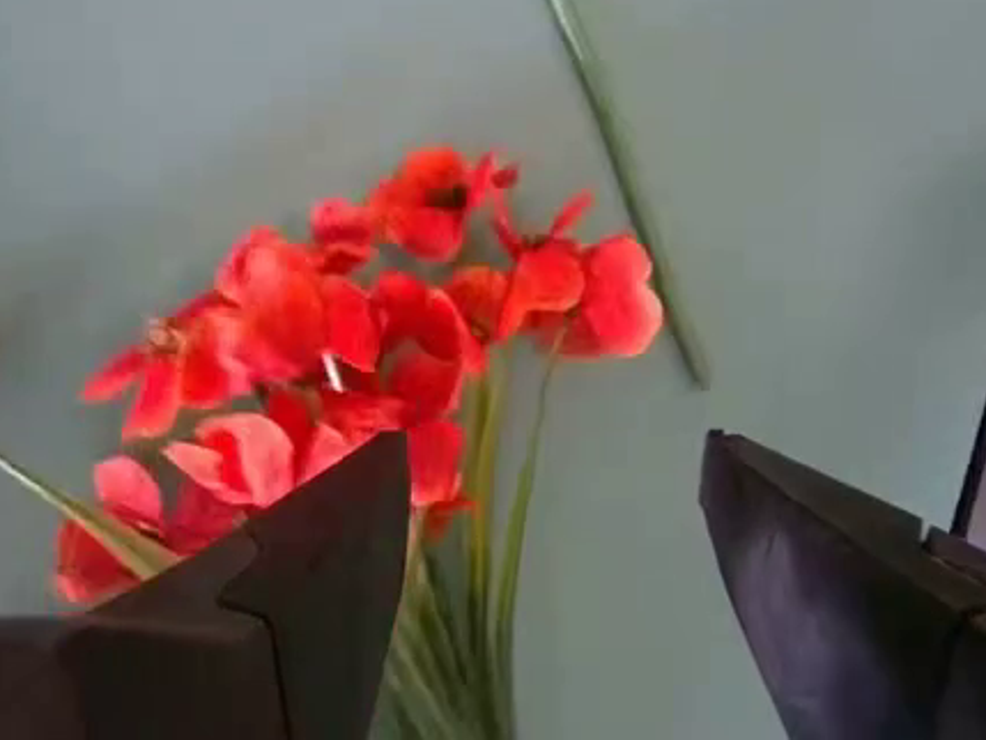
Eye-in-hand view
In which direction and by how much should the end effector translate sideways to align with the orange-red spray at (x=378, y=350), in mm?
left by 30
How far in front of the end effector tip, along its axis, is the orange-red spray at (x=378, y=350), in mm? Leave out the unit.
21
